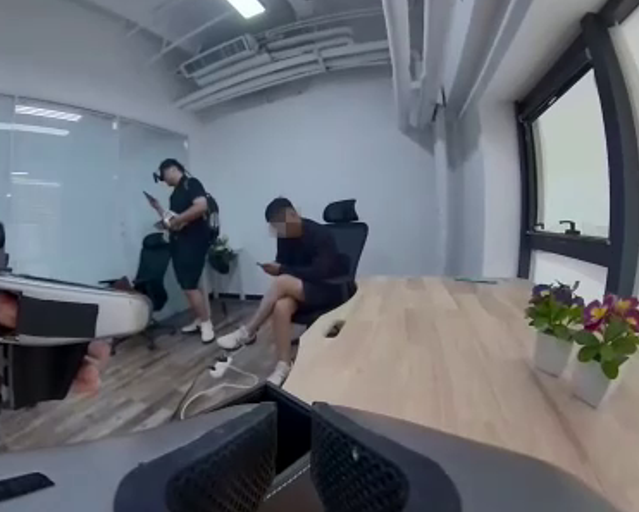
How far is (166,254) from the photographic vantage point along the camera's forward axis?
7.698 feet

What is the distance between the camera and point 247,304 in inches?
130.32

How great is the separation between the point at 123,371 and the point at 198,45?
365.9 cm

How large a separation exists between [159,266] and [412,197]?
104.91 inches

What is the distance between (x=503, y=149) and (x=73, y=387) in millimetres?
2050

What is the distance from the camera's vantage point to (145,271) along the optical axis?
225.9cm

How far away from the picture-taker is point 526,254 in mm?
1450

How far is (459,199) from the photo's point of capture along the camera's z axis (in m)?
2.206

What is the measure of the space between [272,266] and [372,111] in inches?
83.46

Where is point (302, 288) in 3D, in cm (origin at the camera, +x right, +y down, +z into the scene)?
(-10.3, 19.9, 157.4)

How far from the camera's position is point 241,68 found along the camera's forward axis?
2.464 meters

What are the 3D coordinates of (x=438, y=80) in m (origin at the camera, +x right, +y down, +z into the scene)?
(0.815, -1.190, 1.539)

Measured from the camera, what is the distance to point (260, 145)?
3081 millimetres

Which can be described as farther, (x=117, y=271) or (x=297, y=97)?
(x=297, y=97)

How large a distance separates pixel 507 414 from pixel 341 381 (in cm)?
24.2

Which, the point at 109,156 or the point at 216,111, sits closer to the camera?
the point at 109,156

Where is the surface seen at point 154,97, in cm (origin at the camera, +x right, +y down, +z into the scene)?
(-194.9, -198.2, 256.2)

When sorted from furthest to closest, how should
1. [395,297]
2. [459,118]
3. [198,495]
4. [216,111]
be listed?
[216,111] → [459,118] → [395,297] → [198,495]

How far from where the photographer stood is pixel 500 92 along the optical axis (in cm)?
128.5

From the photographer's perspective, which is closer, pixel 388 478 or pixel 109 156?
pixel 388 478

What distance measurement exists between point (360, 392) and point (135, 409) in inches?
62.88

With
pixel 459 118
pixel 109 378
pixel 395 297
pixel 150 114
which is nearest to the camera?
pixel 395 297

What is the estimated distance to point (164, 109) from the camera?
8.978 ft
